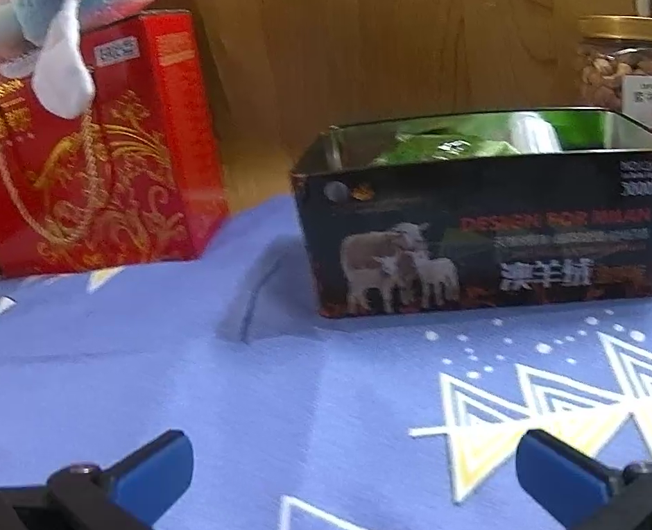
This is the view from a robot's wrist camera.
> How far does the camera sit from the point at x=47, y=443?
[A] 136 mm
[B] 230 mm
B
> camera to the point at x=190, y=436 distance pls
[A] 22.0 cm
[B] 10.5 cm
A
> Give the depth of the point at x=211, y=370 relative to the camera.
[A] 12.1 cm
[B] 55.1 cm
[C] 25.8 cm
C
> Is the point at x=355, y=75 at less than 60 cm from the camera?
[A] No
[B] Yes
B
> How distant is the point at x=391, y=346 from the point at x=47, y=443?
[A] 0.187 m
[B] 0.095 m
A
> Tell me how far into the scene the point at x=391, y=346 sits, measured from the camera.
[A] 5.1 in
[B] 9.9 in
B
